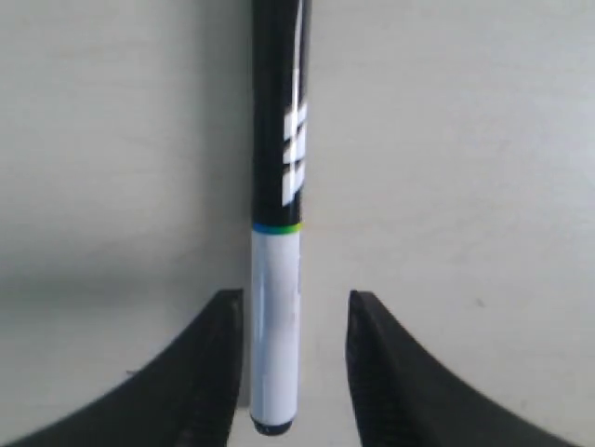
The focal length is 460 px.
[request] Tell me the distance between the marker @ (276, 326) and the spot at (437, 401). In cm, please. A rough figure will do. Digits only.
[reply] 7
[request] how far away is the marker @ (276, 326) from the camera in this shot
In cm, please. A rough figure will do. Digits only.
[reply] 14
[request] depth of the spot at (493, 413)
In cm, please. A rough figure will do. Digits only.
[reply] 7
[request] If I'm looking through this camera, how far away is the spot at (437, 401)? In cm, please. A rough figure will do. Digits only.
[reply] 7
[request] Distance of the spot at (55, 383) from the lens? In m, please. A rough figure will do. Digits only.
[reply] 0.14
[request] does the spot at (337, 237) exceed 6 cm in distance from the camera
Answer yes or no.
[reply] Yes.
